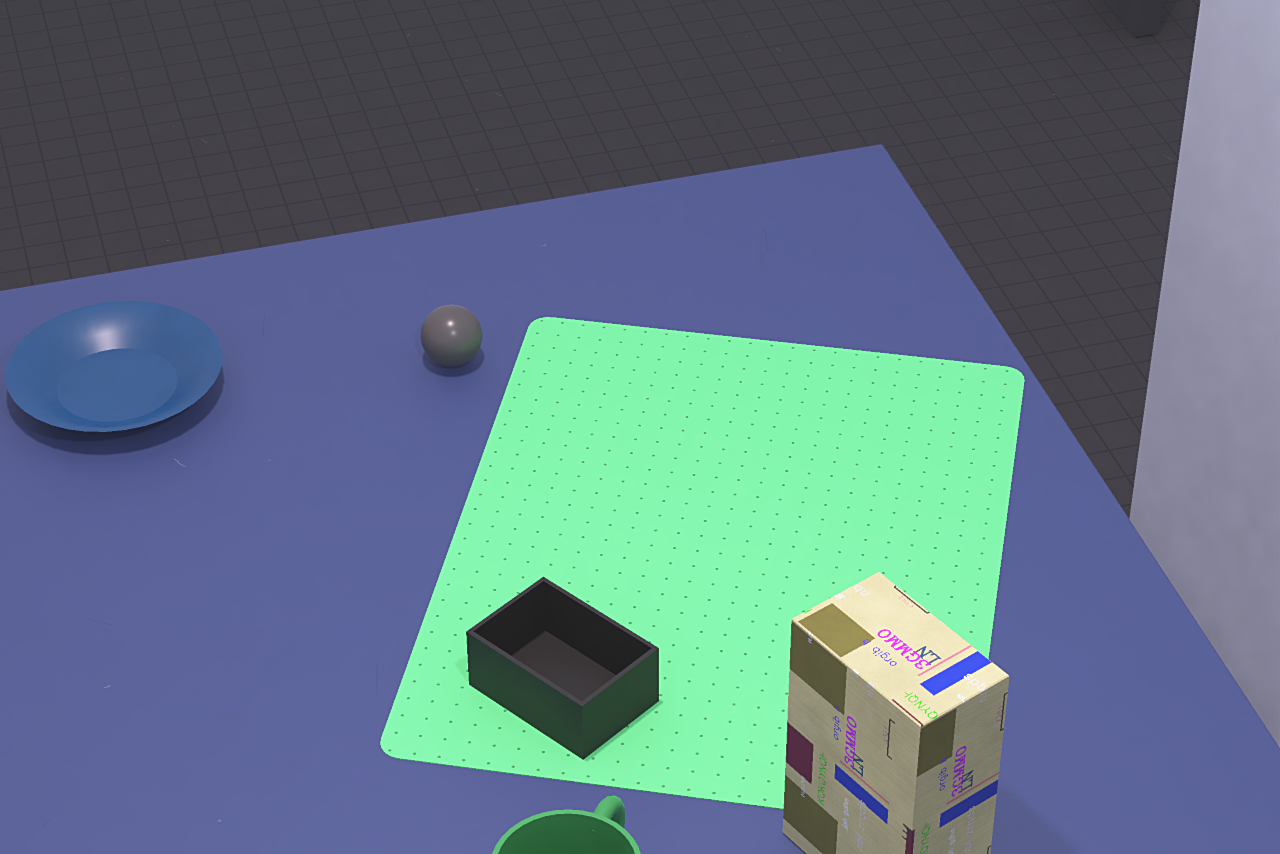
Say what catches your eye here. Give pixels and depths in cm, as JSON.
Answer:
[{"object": "box", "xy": [889, 729], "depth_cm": 149.6}, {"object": "ball", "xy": [451, 335], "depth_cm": 195.3}]

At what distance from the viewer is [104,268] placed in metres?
3.193

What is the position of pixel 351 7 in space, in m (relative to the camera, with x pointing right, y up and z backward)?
(-0.366, 0.533, -3.636)

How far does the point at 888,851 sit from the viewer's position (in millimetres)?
1547

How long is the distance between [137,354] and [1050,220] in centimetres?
152.5

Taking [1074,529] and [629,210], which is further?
[629,210]

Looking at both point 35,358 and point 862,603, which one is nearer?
point 862,603

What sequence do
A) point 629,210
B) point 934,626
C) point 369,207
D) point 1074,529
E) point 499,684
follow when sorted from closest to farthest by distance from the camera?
point 934,626
point 499,684
point 1074,529
point 629,210
point 369,207

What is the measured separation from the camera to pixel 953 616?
178.0 cm

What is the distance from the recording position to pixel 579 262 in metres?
2.079

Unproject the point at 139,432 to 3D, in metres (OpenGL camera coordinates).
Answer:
(-0.337, -0.004, -1.926)

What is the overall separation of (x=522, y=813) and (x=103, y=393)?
0.490 metres

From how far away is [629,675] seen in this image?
168.3 centimetres

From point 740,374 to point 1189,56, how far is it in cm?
173.2

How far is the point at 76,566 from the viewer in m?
1.820

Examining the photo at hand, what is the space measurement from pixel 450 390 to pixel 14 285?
133.8cm

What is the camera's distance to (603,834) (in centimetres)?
155.1

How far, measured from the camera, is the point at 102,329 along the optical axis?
78.61 inches
